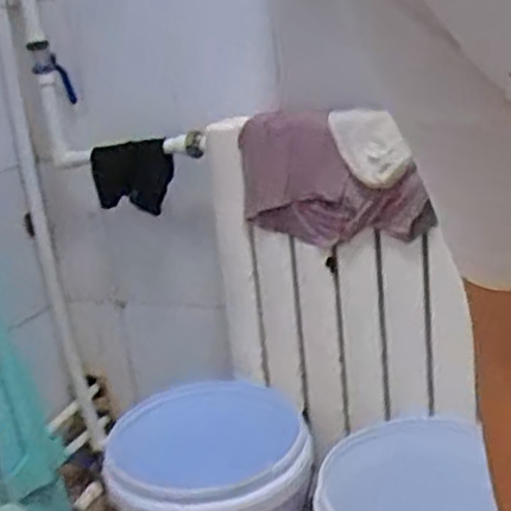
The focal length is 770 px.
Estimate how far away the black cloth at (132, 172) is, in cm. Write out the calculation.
Endpoints: (91, 173), (173, 173)
Real size ~ 14.1 cm
Size in pixels = 173 - 91 = 82 px
Distance = focal length * real size / size in pixels = 770 * 14.1 / 82 = 132.4 cm
